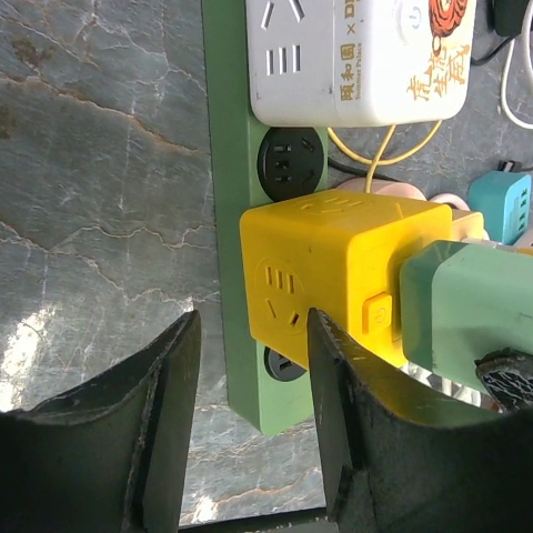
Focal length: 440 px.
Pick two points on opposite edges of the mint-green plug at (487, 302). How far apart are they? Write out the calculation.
Physical size ≈ 4.2 cm
Opposite edges: (476, 388), (495, 248)
Apparent size = √((495 - 476)² + (388 - 248)²) = 141 px
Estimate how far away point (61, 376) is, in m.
0.17
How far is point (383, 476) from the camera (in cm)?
6.1
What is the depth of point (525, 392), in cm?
11.3
